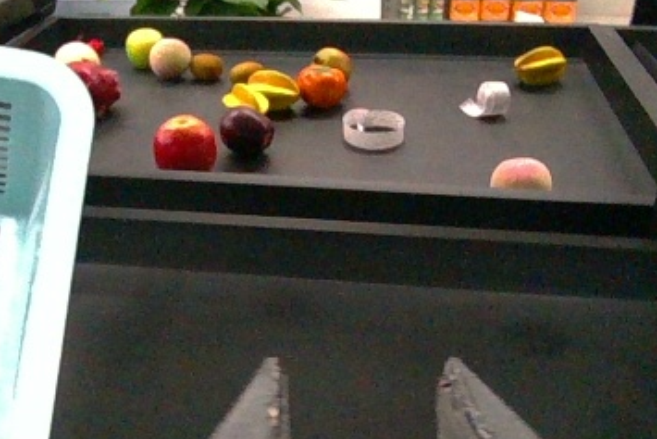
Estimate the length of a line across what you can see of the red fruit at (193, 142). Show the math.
Actual size ≈ 9.0 cm
Edges: (154, 142), (215, 142)
Size in the image = 215 - 154 = 61 px
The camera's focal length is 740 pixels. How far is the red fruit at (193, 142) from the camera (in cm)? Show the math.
Distance from the camera = focal length · actual size / size in the image = 740 · 9.0 / 61 = 109.2 cm
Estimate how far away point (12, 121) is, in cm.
42.0
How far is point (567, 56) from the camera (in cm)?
149.1
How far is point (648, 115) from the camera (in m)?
1.117
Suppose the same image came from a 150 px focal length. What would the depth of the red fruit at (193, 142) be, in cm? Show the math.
Distance from the camera = focal length · actual size / size in the image = 150 · 9.0 / 61 = 22.1 cm
